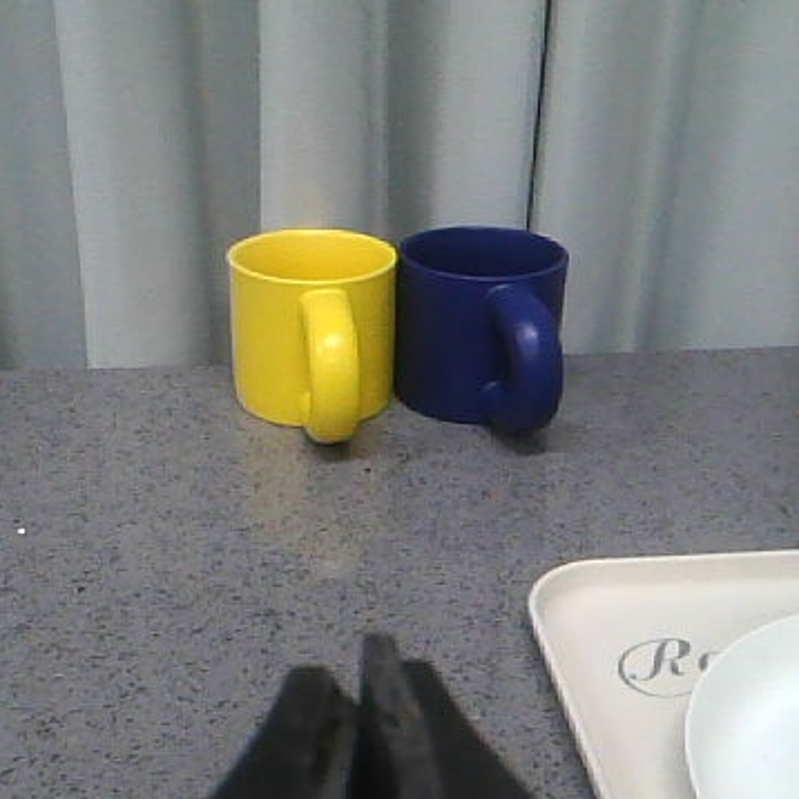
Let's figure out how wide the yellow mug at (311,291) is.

approx. 0.083m

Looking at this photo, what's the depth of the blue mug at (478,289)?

approx. 0.537m

